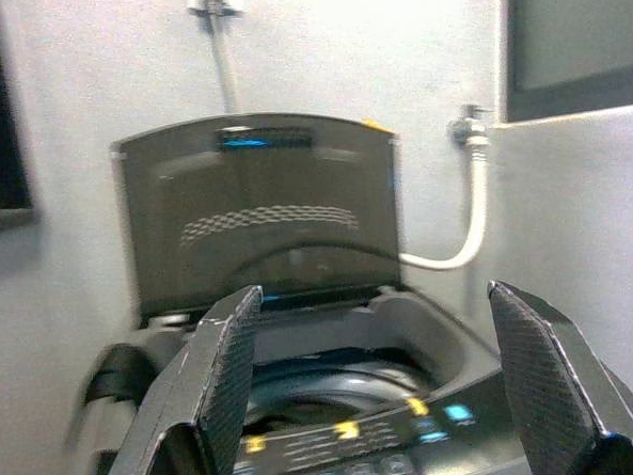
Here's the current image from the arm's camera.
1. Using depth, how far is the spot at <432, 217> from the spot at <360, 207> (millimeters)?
Roughly 283 millimeters.
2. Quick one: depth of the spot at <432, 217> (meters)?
Roughly 0.90 meters.
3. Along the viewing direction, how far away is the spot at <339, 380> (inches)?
Roughly 27 inches.
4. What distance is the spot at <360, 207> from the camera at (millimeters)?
Roughly 678 millimeters.
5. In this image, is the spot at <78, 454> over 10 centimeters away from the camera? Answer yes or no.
Yes.
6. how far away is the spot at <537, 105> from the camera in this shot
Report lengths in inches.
Roughly 35 inches.
